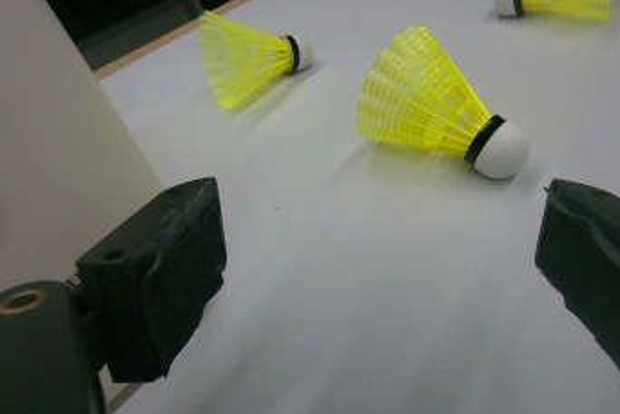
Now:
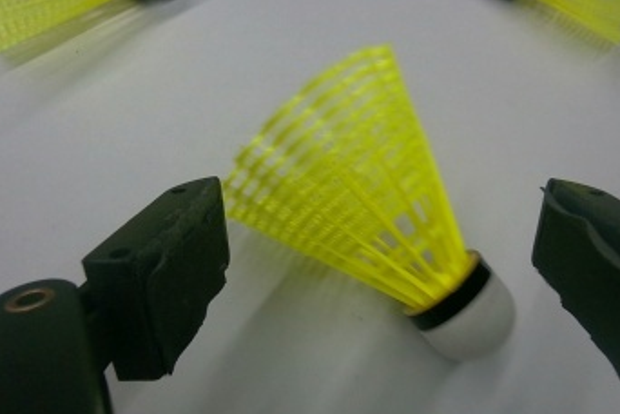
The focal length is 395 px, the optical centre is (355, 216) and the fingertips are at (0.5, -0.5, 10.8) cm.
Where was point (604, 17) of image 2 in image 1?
[595, 4]
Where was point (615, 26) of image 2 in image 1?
[601, 10]
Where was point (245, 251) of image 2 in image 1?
[368, 168]
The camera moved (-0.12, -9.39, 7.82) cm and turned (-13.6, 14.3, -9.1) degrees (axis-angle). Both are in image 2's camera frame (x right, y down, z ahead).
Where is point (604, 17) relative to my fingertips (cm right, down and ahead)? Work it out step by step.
Match in image 1: (595, 4)
Lens distortion: small
Corrected for the turn = (595, 4) rotated by (13.6, -14.3, 9.1) degrees = (537, -60)
Shift in y = -60 - 17 = -77 px
Pixels from centre = -60 - 216 = -276 px
Depth = (focal length * move down - pixels from centre * move ahead) / shift = (395 * (-9.39) - (-276) * 7.82) / (-77) = (-3709.05 - (-2158.32)) / (-77) = -1550.73 / (-77) = 20.1 cm
Right of the camera ≈ 12.8 cm
Down from the camera ≈ -10.3 cm
Offset = (right, down, depth) - fingertips = (12.8, -10.3, 20.1) - (0.5, -0.5, 10.8) = (12.3, -9.8, 9.3) cm
Between the fingers? no
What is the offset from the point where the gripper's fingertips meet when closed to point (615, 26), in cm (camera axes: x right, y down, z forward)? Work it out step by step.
Match in image 1: (601, 10)
Lens distortion: small
Corrected for the turn = (601, 10) rotated by (13.6, -14.3, 9.1) degrees = (541, -52)
Shift in y = -52 - 26 = -78 px
Pixels from centre = -52 - 216 = -268 px
Depth = (focal length * move down - pixels from centre * move ahead) / shift = (395 * (-9.39) - (-268) * 7.82) / (-78) = (-3709.05 - (-2095.76)) / (-78) = -1613.29 / (-78) = 20.7 cm
Right of the camera ≈ 13.8 cm
Down from the camera ≈ -10.0 cm
Offset = (right, down, depth) - fingertips = (13.8, -10.0, 20.7) - (0.5, -0.5, 10.8) = (13.3, -9.5, 9.9) cm
Between the fingers? no
